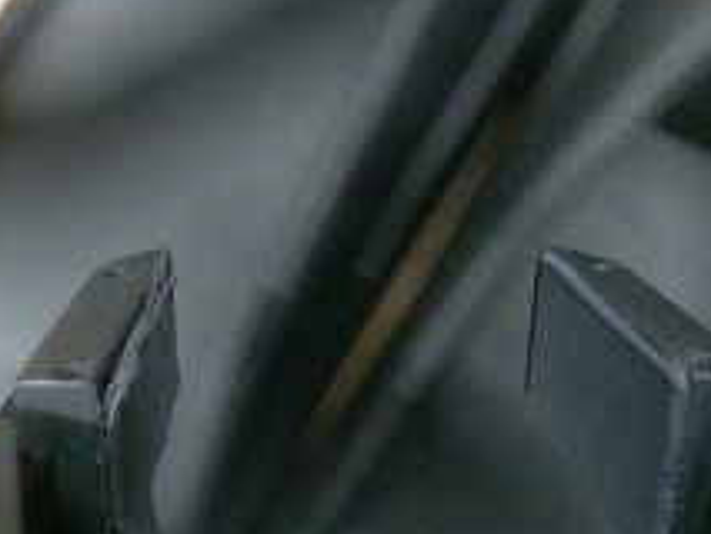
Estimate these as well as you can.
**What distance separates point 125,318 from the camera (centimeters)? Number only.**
7.9

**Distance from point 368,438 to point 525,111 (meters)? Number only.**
0.082

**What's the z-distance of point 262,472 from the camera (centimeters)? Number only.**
16.1

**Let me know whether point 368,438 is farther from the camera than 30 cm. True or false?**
false

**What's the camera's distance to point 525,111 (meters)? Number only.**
0.169

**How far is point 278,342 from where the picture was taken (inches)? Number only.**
6.4

